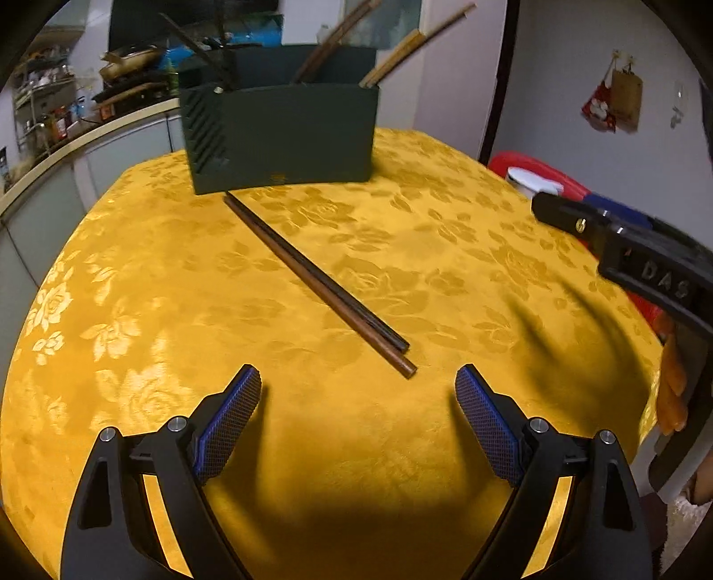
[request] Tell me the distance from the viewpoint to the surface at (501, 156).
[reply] 638 mm
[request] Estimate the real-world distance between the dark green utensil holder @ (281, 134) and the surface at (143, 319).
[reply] 213 mm
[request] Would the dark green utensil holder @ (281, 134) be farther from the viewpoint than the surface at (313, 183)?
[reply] nope
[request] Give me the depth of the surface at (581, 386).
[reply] 131 mm
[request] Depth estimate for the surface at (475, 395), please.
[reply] 94 mm
